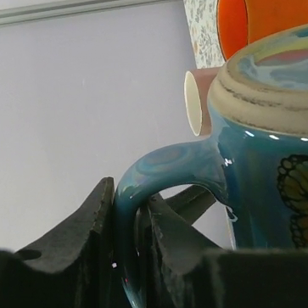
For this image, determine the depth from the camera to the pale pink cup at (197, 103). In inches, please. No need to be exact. 17 in
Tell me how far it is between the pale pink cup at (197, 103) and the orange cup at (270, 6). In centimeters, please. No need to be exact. 14 cm
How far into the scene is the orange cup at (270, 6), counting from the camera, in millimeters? 321 mm
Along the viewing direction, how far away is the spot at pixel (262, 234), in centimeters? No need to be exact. 11 cm
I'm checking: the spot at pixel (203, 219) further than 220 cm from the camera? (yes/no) no
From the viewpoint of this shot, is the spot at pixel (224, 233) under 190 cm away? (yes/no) yes
